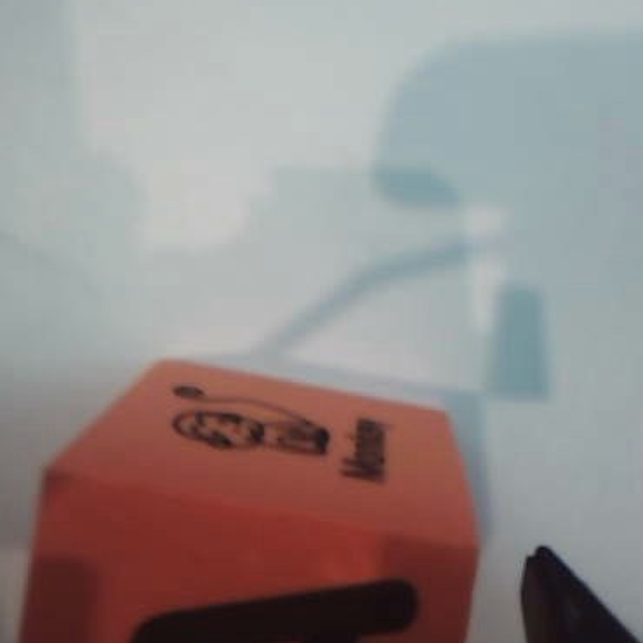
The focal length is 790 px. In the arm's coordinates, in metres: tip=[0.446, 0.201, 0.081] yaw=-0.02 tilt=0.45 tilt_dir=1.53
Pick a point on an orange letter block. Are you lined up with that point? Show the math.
Orange letter block: pixel (259, 551)
Going straight down, the gripper lands at: (255, 576)
Offset right in the picture ≈ 0.002 m
Offset up in the picture ≈ 0.009 m
Picture right, in the arm's axes = (cos(yaw), sin(yaw)) = (cos(-0.02), sin(-0.02)) = (1.000, -0.020)
Picture up, in the arm's axes = (-sin(yaw), cos(yaw)) = (0.020, 1.000)
Move = offset right × picture right + offset up × picture up = 0.002 × (1.000, -0.020) + 0.009 × (0.020, 1.000) = (0.002, 0.009) m
Goal = tip + move = (0.446, 0.201) + (0.002, 0.009) = (0.448, 0.210) m
Distance to move = √(0.002² + 0.009²) = 0.009 m
Lined up (within 0.02 m)? 0.009 < 0.02, so yes
